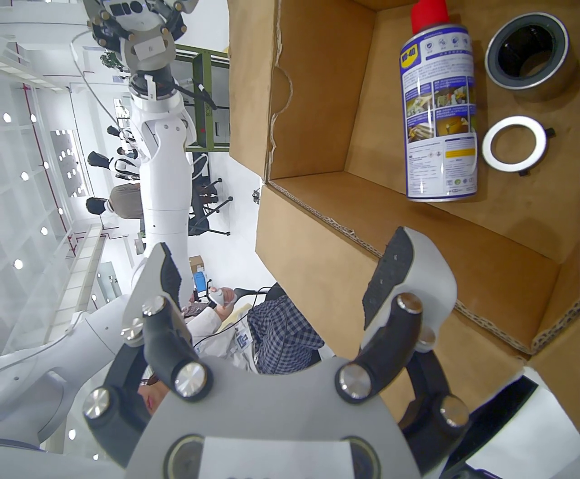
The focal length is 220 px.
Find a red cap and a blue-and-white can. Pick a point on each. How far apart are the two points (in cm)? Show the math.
Red cap: at (427, 12), depth ≈ 17.2 cm
Blue-and-white can: at (437, 82), depth ≈ 18.0 cm
Difference in the image plane ≈ 6.4 cm
Depth difference = 18.0 - 17.2 = 0.8 cm
Total distance = sqrt(difference in the image plane^2 + depth difference^2) = sqrt(6.4^2 + 0.8^2) = 6.4 cm
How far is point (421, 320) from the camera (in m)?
0.07
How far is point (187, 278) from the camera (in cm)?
43.5
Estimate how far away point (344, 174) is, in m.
0.36
